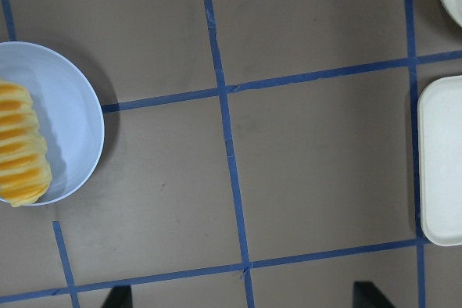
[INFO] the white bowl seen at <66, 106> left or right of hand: left
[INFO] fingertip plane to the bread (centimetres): 27.3
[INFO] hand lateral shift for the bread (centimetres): left 24.4
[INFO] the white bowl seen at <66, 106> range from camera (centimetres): 46.3
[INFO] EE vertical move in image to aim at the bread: up
